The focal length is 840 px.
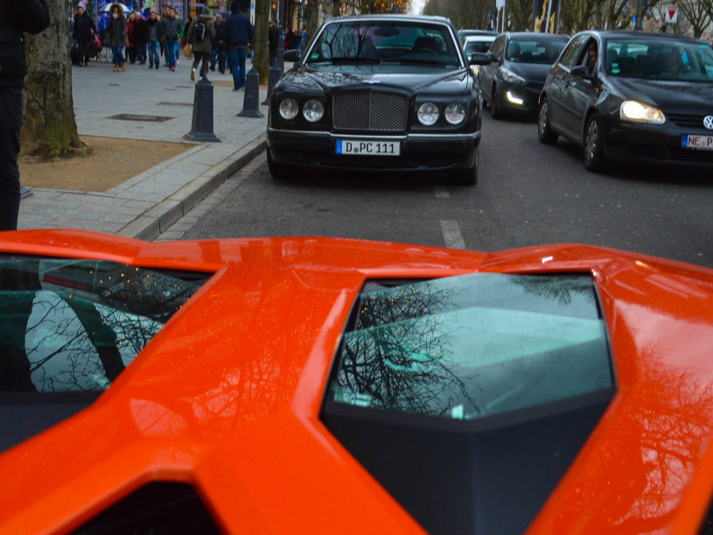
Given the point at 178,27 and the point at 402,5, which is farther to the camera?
the point at 402,5

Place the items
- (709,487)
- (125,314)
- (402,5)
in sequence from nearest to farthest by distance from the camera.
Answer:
(709,487) < (125,314) < (402,5)

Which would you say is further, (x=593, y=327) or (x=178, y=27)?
(x=178, y=27)

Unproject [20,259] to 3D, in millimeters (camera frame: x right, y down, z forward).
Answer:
(-831, -20, 2020)

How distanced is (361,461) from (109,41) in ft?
88.7

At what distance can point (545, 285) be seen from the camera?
1.90m

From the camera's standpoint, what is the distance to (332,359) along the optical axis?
1366 mm

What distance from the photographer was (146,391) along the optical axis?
1.18 m

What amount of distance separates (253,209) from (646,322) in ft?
20.5

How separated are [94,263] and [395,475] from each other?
4.04ft

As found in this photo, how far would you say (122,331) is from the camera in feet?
5.32

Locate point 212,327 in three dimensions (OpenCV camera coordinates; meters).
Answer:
(-0.25, 0.11, 1.44)

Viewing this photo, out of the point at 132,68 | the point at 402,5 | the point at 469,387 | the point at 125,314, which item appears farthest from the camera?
the point at 402,5

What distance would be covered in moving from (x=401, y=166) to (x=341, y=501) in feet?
24.2

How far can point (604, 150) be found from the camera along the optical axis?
9750 mm

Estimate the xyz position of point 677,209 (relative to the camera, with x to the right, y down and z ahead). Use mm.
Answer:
(3092, -558, 8301)

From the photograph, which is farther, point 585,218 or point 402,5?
point 402,5

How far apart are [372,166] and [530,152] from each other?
4493 millimetres

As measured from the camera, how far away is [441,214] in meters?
7.55

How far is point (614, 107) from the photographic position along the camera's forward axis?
963 centimetres

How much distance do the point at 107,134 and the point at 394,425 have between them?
34.4 ft

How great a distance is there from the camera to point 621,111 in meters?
9.52

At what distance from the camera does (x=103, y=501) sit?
0.97m
